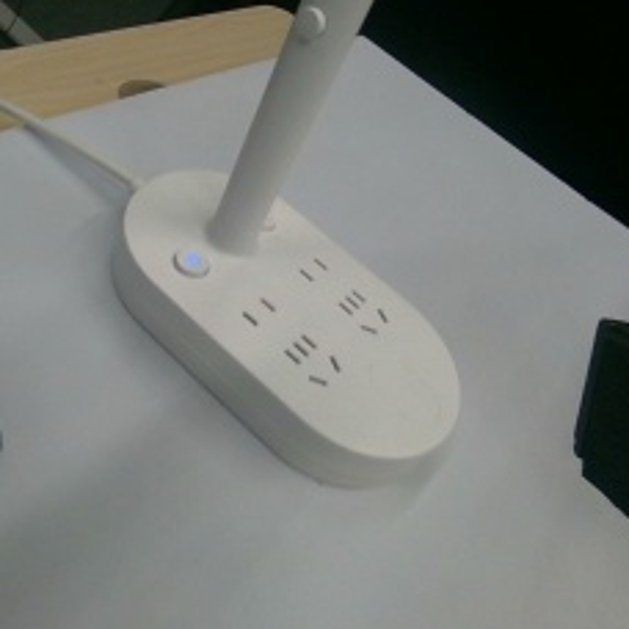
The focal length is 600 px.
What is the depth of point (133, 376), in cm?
25.5
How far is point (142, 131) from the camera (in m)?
0.367
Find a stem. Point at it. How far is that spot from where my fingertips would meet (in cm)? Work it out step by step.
Where the fingertips would meet: pixel (282, 338), depth ≈ 11.4 cm
Stem: pixel (268, 144), depth ≈ 23.3 cm
Ahead = object depth - fingertip depth = 23.3 - 11.4 = 11.9 cm
Right of the fingertips ≈ 0.5 cm
Down from the fingertips ≈ -6.7 cm
Total distance = sqrt(ahead^2 + right^2 + down^2) = sqrt(11.9^2 + 0.5^2 + (-6.7)^2) = 13.7 cm
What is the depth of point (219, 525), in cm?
22.6
